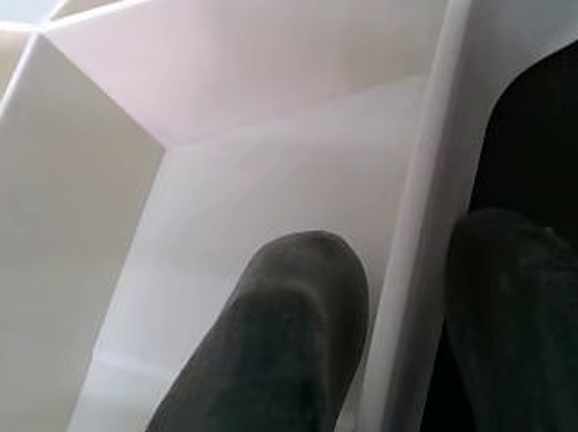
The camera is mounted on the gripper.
Query: Answer this for the image: the spot at (x=568, y=358) closer to the camera than the spot at (x=37, y=137)?
A) Yes
B) No
Result: A
Query: Where along the depth axis is the spot at (x=377, y=127), counting from the camera?
A) 13.8 centimetres
B) 20.6 centimetres
Result: A
Query: In terms of distance to the camera, which is greater: the spot at (x=155, y=146) or the spot at (x=19, y=233)?
A) the spot at (x=155, y=146)
B) the spot at (x=19, y=233)
Result: A
Query: How much distance lies between the spot at (x=19, y=233) and the spot at (x=173, y=307), point to point?
A) 1.5 centimetres
B) 1.0 centimetres
C) 3.1 centimetres
D) 2.1 centimetres
Result: C
Query: How far back from the lens is the spot at (x=148, y=349)?
A) 9.9 centimetres
B) 4.8 centimetres
C) 6.9 centimetres
D) 14.1 centimetres
Result: D
Query: How far back from the lens is the spot at (x=173, y=307)?
A) 14.3 centimetres
B) 8.6 centimetres
C) 5.1 centimetres
Result: A
Query: How much distance lies between the spot at (x=148, y=349) and the spot at (x=155, y=146), point to point?
A) 2.1 centimetres
B) 4.2 centimetres
Result: B
